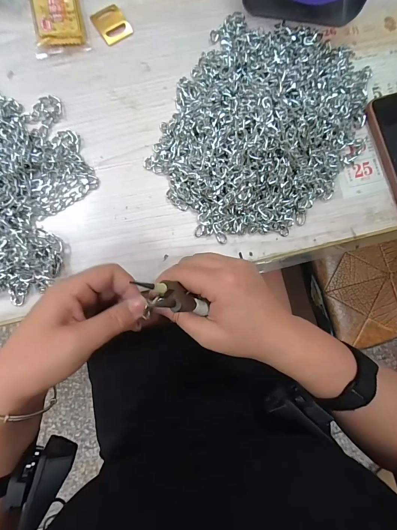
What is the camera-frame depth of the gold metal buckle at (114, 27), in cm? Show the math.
Edge pixels: (101, 9), (122, 40)
Real size parallel to the image plane ≈ 4.8 cm
Size in pixels = √((122 - 101)² + (40 - 9)²) = 37 px
Focal length ≈ 280 px
Distance = focal length × real size / size in pixels = 280 × 4.8 / 37 = 36.3 cm
